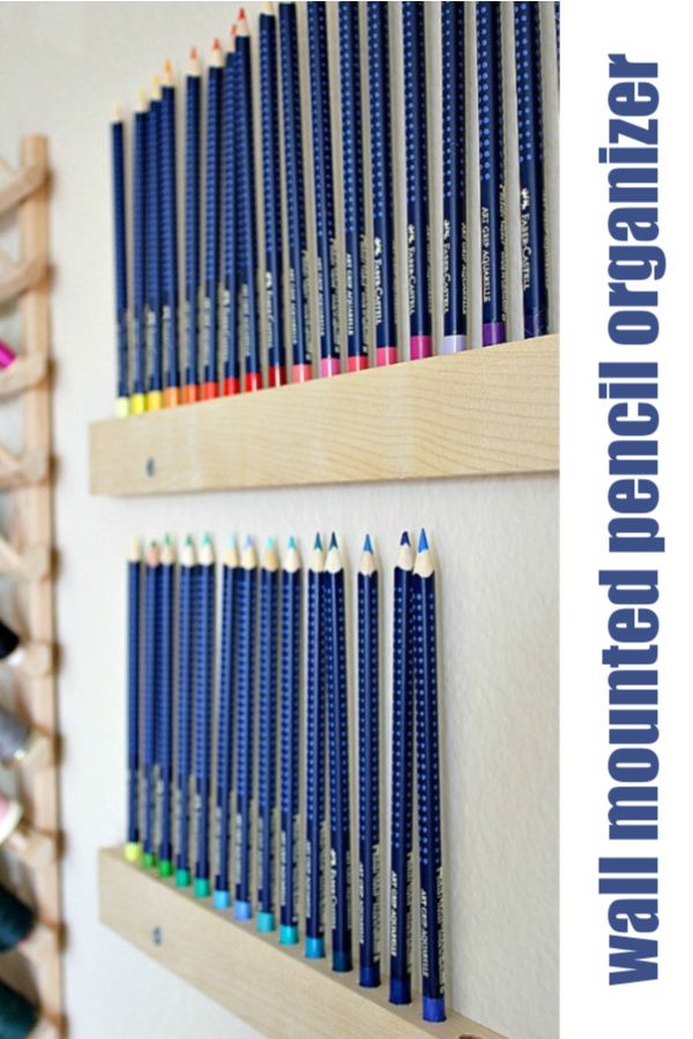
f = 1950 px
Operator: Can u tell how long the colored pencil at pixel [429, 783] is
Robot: 18.2 cm
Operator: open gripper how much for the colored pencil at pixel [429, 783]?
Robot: 0.8 cm
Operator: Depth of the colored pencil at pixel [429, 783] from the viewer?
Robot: 72.4 cm
